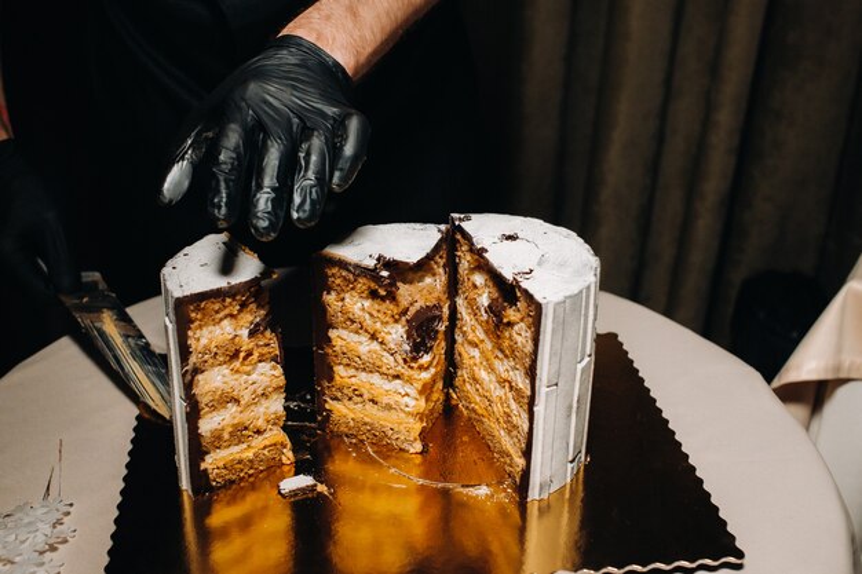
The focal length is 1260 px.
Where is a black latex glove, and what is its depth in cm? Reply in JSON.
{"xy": [274, 141], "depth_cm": 81.5}
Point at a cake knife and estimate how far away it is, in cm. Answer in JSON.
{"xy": [121, 342], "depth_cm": 95.0}
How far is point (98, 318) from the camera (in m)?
0.959
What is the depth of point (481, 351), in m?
0.941
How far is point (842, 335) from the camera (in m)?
0.966
